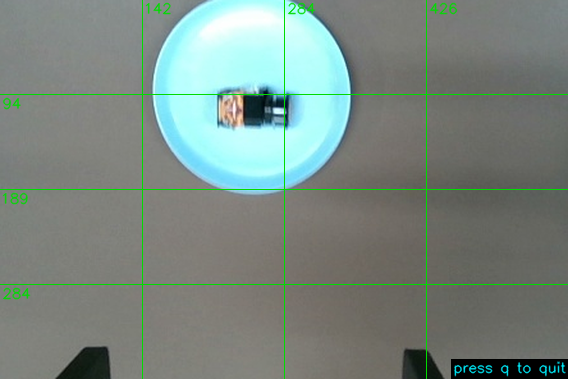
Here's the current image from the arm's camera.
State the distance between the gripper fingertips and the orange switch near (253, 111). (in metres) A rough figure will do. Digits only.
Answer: 0.32
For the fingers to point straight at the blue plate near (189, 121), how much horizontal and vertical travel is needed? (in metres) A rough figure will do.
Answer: left by 0.09, up by 0.10
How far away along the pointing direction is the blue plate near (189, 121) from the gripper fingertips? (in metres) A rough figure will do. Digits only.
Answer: 0.33
